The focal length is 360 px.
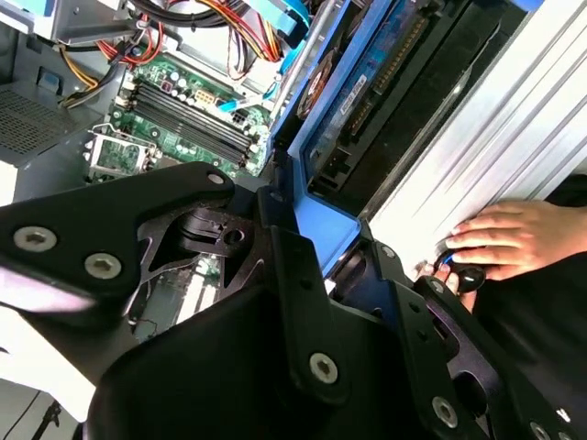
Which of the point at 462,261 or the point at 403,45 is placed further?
the point at 462,261

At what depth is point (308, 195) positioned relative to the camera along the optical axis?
0.446 ft

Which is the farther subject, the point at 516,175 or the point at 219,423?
the point at 516,175

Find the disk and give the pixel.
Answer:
(362, 87)

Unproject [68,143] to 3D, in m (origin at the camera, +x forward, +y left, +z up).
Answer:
(0.347, 0.216, 0.072)

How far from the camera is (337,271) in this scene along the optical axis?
0.441 feet

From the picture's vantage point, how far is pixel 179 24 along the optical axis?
30.8 centimetres

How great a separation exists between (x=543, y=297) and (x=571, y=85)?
31.7cm

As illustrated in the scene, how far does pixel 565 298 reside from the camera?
1.725 feet

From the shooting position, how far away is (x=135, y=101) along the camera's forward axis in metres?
0.383

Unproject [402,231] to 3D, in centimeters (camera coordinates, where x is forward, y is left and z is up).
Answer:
(49.0, -14.9, -1.8)

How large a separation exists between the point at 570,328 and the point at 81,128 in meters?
0.683

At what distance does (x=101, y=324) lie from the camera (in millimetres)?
65

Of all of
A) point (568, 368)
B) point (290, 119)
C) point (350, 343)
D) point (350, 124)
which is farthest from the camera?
point (568, 368)

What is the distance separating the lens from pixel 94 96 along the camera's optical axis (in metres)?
0.397

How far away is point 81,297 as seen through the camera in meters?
0.060

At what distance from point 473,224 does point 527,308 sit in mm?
215

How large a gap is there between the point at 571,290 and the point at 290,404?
0.620m
